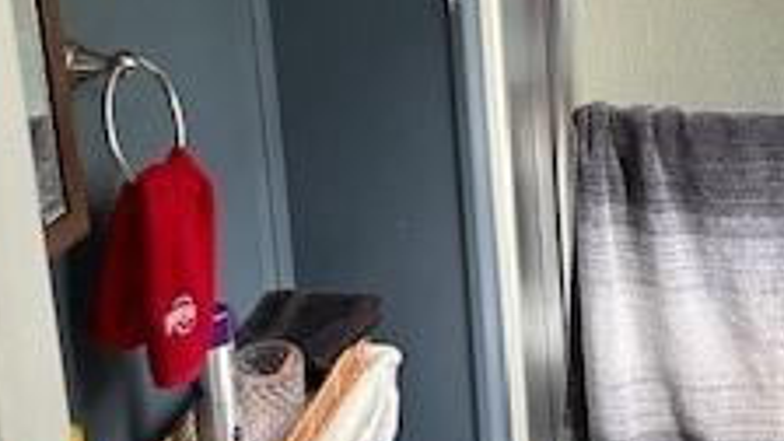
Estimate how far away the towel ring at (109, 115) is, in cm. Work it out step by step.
Opposite edges: (127, 51), (127, 182)
Actual size ≈ 14.2 cm
Apparent size = 182 - 51 = 131 px
Focal length ≈ 1730 px
Distance = focal length × actual size / apparent size = 1730 × 14.2 / 131 = 187.5 cm
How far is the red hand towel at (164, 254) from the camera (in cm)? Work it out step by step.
Opposite edges: (175, 148), (173, 391)
Actual size ≈ 25.1 cm
Apparent size = √((175 - 173)² + (391 - 148)²) = 243 px
Distance = focal length × actual size / apparent size = 1730 × 25.1 / 243 = 178.7 cm
